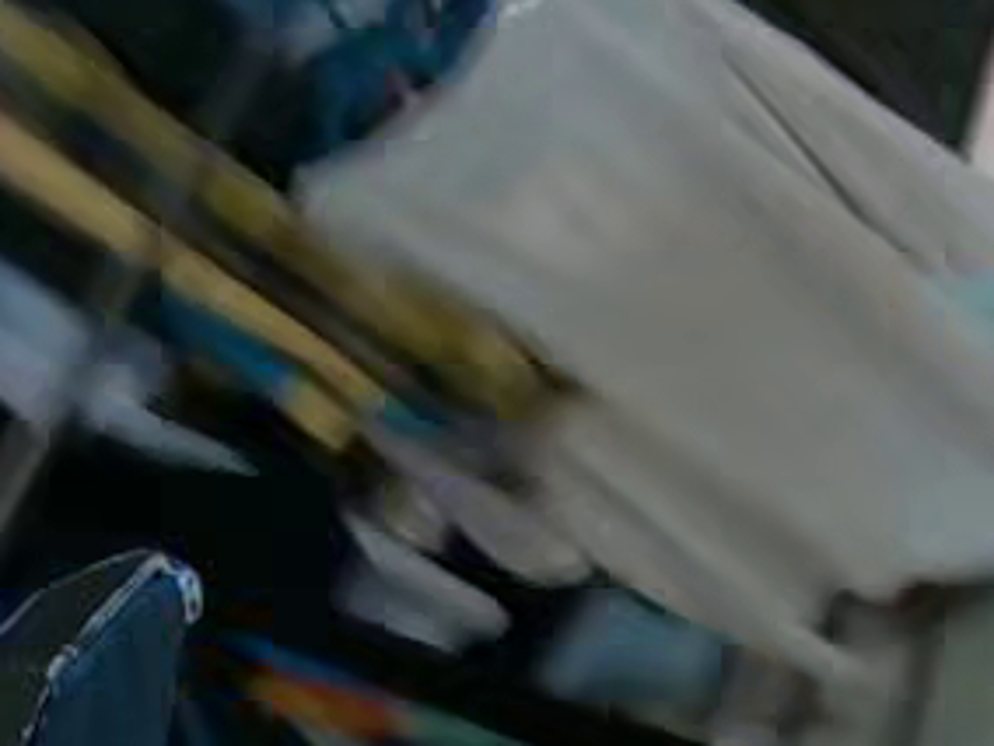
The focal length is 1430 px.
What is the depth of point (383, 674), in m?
0.859
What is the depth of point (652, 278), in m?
0.972
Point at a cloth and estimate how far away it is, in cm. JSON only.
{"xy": [712, 229], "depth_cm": 97.0}
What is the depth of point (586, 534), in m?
1.022
